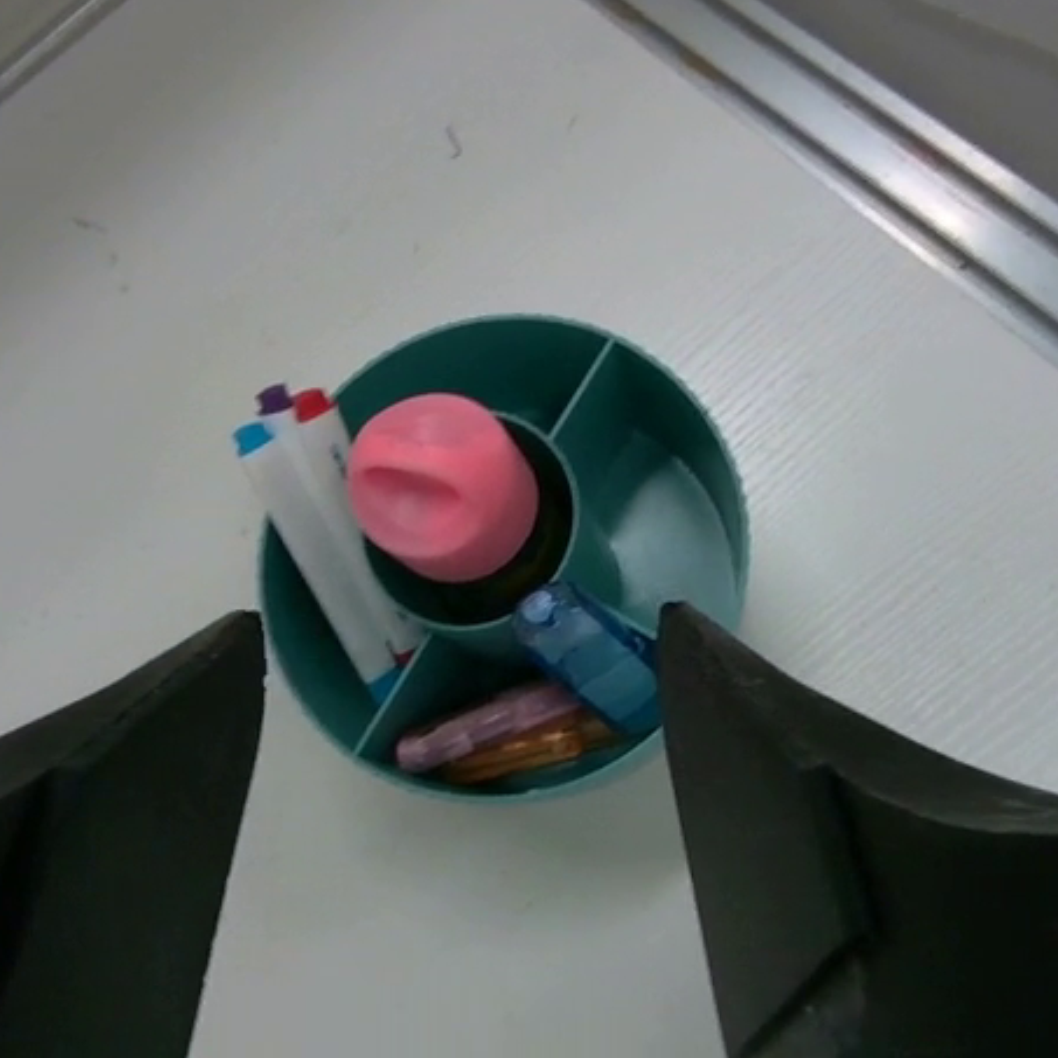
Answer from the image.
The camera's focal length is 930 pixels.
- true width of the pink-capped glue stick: 0.042 metres
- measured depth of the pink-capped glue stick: 0.212 metres
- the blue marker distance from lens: 0.238 metres
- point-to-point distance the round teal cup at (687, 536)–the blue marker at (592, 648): 0.106 metres
